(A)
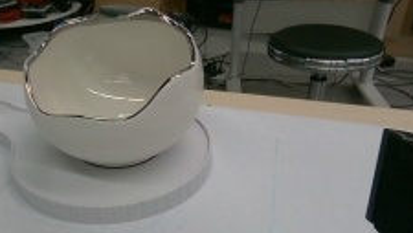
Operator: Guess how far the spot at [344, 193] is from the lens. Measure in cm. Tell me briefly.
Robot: Around 30.6 centimeters.
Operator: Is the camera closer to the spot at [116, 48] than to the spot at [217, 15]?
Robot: yep
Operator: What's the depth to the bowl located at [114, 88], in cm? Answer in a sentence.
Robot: Its depth is about 32.9 centimeters.
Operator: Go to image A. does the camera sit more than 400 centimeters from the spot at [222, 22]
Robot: nope
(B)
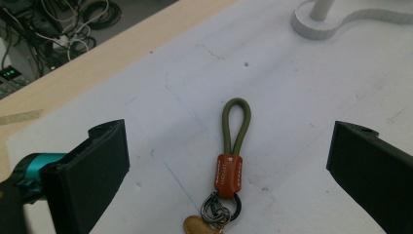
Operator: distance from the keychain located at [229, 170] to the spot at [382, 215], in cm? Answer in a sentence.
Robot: My estimate is 12.8 centimeters.
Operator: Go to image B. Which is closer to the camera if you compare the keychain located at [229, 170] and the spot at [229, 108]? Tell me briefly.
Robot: The keychain located at [229, 170].
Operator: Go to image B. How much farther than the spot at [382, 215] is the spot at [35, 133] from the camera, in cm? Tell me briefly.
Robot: Close to 16.1 centimeters.
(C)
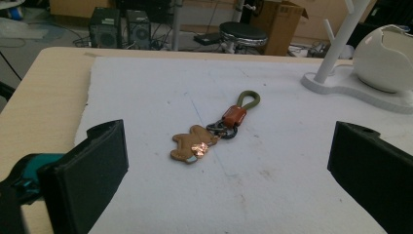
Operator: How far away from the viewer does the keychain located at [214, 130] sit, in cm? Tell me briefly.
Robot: 24.3 centimeters.
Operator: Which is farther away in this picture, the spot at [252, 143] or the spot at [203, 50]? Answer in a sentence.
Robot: The spot at [203, 50] is the more distant one.
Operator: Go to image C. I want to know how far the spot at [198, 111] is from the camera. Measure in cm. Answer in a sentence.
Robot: The camera is 27.1 centimeters from the spot at [198, 111].
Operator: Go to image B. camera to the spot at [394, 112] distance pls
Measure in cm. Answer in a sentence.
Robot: It's about 21.9 centimeters away.
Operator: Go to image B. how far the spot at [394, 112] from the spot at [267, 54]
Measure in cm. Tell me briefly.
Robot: roughly 14.8 centimeters
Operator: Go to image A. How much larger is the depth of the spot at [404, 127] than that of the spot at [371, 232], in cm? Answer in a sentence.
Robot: It's 13.4 centimeters deeper.
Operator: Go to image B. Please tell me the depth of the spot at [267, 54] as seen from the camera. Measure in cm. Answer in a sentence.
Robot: I'd estimate 26.0 centimeters.
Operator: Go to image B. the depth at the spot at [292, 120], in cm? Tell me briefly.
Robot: Approximately 22.1 centimeters.
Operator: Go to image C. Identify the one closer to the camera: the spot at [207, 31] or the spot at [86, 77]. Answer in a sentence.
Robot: The spot at [86, 77] is nearer.
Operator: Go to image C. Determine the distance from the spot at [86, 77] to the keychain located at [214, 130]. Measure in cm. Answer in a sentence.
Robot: My estimate is 21.7 centimeters.
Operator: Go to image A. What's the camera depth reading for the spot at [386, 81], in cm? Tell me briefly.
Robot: Roughly 211.0 centimeters.
